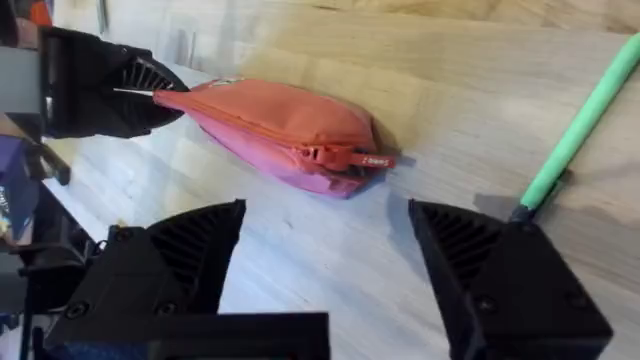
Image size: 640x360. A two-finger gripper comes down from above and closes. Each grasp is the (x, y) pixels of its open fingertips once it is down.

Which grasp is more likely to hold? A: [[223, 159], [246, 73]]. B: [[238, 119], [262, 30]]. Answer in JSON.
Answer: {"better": "A", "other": "finger_hits_object"}

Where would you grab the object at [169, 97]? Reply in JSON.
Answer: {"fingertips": [[225, 165], [251, 71]]}

